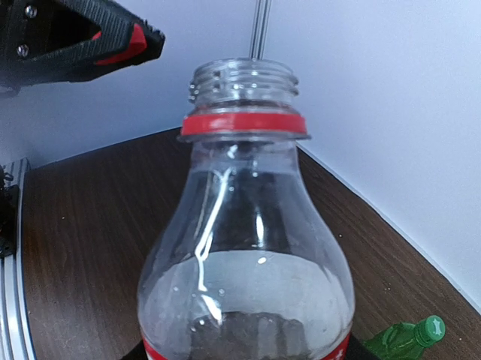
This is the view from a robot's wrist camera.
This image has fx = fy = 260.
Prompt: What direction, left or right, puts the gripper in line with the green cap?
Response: right

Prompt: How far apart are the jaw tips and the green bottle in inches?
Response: 9.3 in

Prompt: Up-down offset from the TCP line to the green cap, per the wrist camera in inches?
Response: down by 4.8 in

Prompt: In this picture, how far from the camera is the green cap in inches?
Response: 6.8 in

